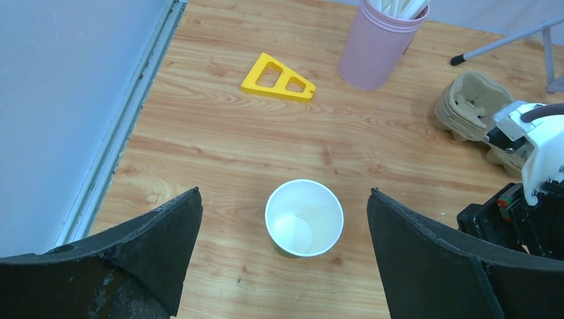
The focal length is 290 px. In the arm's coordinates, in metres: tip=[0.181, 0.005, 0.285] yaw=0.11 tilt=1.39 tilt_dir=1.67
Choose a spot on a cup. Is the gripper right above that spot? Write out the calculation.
Cup: at (304, 217)
Where the gripper would land: (263, 270)
Offset right in the picture ~ 0.054 m
Offset up in the picture ~ 0.073 m
Picture right, in the arm's axes = (cos(yaw), sin(yaw)) = (cos(0.11), sin(0.11)) = (0.994, 0.110)
Picture up, in the arm's axes = (-sin(yaw), cos(yaw)) = (-0.110, 0.994)
Move = offset right * picture right + offset up * picture up = 0.054 * (0.994, 0.110) + 0.073 * (-0.110, 0.994) = (0.046, 0.079) m
Target = tip + move = (0.181, 0.005) + (0.046, 0.079) = (0.227, 0.084) m
Distance to move = sqrt(0.046**2 + 0.079**2) = 0.091 m
Lined up (within 0.02 m)? 0.091 >= 0.02, so no
